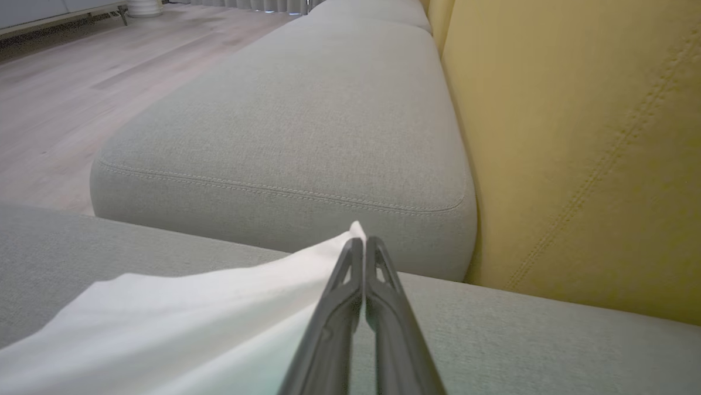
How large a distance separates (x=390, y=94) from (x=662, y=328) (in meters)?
0.48

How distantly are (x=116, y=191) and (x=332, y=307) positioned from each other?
0.43 metres

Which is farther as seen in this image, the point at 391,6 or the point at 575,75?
the point at 391,6

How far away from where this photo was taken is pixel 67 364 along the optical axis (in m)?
0.15

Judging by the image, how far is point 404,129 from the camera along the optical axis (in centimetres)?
45.7

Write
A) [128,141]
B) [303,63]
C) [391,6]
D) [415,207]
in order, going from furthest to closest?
[391,6], [303,63], [128,141], [415,207]

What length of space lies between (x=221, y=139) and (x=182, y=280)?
9.64 inches

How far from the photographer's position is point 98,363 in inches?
6.15

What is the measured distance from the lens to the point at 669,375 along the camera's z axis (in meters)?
0.17

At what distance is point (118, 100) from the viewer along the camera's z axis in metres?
1.32

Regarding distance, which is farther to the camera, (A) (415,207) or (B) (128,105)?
(B) (128,105)

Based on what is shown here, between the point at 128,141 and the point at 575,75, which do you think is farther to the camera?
the point at 128,141

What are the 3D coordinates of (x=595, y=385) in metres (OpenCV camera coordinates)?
(0.158, 0.120, 0.165)

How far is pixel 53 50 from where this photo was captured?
6.072ft

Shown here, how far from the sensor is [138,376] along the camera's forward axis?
0.497 feet

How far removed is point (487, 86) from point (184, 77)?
5.202ft

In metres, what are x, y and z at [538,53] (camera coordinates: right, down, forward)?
(0.222, -0.169, 0.342)

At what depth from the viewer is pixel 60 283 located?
20.0cm

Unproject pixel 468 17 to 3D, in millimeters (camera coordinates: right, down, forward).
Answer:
(312, -477, 788)

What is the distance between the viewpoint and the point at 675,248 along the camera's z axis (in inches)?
9.31

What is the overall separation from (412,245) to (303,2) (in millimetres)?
3445

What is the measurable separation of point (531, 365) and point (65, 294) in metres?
0.32

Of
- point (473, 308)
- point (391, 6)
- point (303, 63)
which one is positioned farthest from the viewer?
point (391, 6)
